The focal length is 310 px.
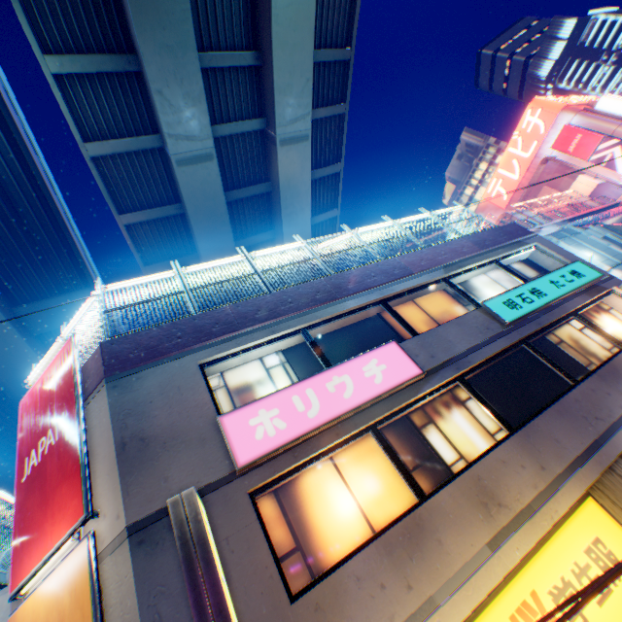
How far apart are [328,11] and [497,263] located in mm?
14910

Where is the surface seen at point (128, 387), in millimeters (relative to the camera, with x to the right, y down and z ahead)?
(-3795, 1589, 6477)

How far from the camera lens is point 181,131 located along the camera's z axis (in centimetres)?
1407

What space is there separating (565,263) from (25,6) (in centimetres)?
2174

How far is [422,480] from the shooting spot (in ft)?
20.8

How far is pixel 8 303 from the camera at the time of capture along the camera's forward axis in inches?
683

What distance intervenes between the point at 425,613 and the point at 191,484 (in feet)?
13.2

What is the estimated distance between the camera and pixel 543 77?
7894 centimetres

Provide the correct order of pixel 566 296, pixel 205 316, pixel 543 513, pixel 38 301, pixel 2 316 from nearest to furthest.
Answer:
1. pixel 543 513
2. pixel 205 316
3. pixel 566 296
4. pixel 2 316
5. pixel 38 301

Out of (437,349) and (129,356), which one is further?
(437,349)

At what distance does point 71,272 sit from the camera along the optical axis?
60.9 feet

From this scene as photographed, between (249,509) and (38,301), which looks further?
(38,301)

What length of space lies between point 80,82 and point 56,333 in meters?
15.1

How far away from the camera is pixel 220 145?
16.7 m

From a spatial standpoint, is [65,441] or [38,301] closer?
[65,441]

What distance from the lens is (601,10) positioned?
67250 mm

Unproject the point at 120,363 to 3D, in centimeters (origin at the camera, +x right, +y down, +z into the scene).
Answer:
(-416, 116, 681)

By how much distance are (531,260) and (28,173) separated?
75.6 ft

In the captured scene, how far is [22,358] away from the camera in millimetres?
18562

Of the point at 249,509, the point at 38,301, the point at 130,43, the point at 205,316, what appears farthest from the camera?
the point at 38,301

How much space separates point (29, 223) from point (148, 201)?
5833 millimetres

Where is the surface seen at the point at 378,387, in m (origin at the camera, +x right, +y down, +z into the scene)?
(1.50, 1.69, 6.90)

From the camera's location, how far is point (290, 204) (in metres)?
19.5
